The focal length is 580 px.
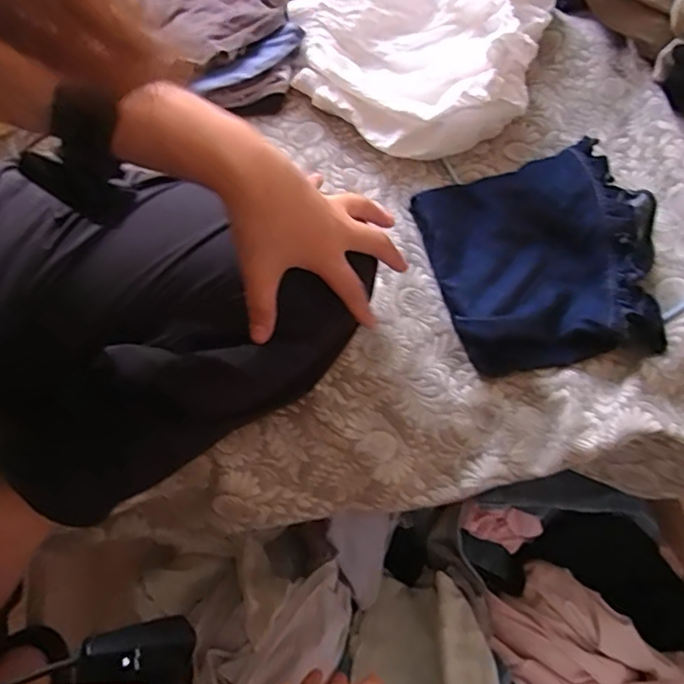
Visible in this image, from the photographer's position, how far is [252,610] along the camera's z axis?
0.670 m

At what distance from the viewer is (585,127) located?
624mm

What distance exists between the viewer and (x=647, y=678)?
66.7 centimetres

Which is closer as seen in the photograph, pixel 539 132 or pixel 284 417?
pixel 284 417

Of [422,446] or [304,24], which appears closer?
[422,446]

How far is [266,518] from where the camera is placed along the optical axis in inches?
20.97

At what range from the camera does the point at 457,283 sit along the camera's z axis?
528 millimetres

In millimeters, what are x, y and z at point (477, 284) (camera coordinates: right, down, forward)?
(123, -54, 529)

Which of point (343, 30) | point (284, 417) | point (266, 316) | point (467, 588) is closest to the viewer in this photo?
point (266, 316)

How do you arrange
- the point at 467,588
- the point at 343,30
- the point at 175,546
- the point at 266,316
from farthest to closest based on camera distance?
the point at 175,546, the point at 467,588, the point at 343,30, the point at 266,316

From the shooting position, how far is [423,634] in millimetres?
722

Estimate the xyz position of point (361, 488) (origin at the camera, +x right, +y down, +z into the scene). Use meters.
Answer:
(0.017, 0.124, 0.526)

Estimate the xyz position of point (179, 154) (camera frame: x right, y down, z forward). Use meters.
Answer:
(-0.099, -0.114, 0.341)

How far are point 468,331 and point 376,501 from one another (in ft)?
0.549

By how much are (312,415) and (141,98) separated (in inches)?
11.45

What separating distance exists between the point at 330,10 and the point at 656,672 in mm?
778

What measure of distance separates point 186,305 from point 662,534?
22.94 inches

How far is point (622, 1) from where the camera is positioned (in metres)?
0.590

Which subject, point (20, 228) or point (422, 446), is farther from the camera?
point (422, 446)

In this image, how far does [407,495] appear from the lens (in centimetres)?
52.5

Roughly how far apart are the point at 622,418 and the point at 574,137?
30.4 cm

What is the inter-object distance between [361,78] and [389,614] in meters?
0.624

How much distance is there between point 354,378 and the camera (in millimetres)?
522
